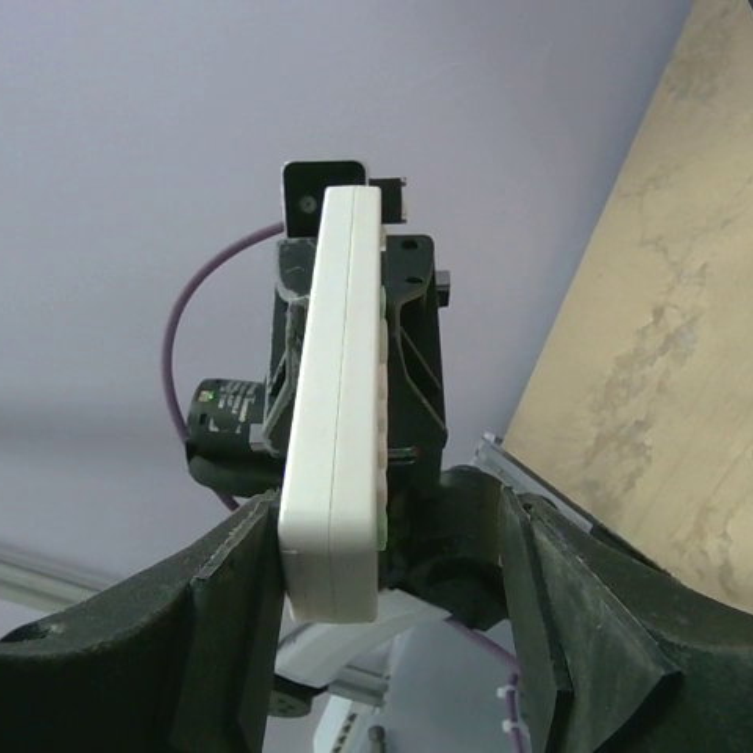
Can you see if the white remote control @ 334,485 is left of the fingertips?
Yes.

